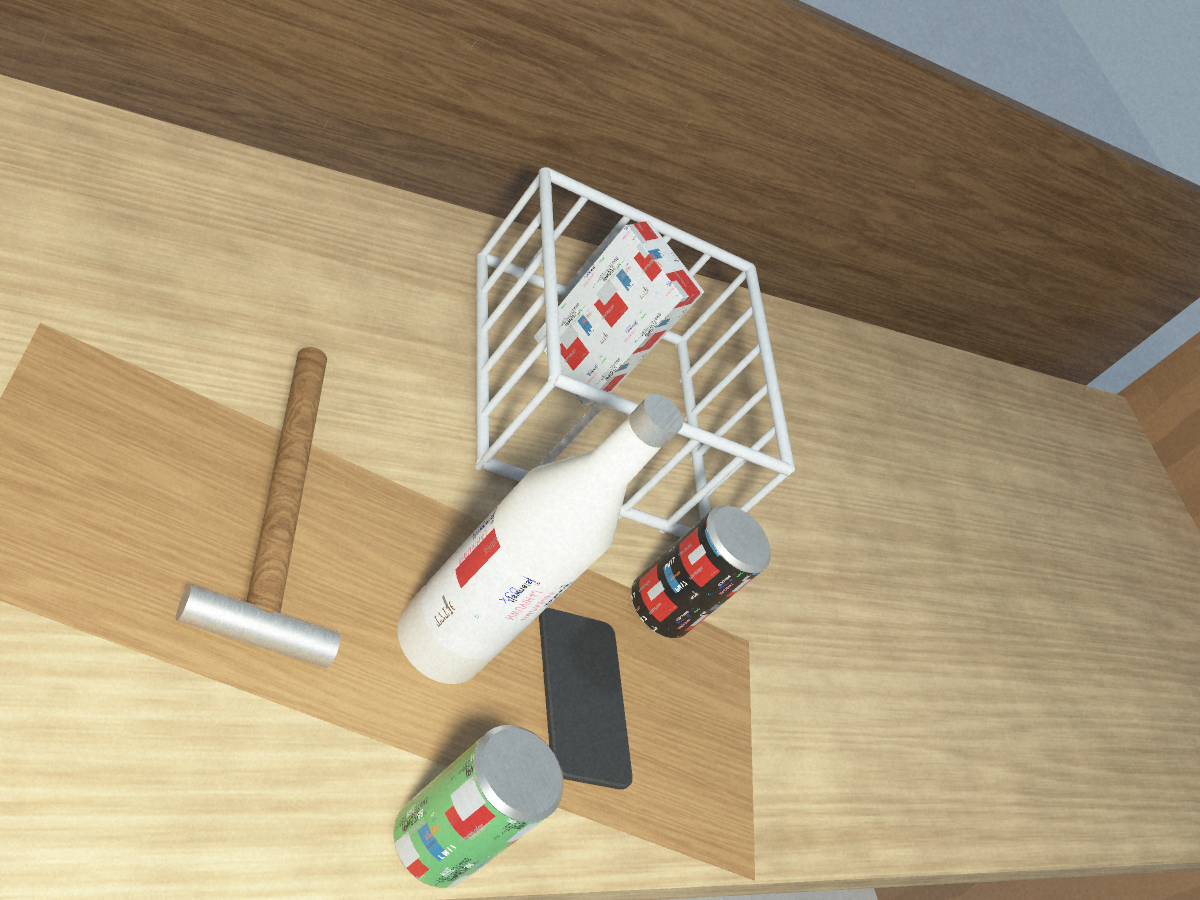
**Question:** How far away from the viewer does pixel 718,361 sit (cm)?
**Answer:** 148.2

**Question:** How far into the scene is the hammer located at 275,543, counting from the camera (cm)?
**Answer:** 97.7

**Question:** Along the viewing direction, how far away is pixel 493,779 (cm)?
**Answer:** 84.3

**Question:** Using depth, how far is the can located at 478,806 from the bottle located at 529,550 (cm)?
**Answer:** 17.0

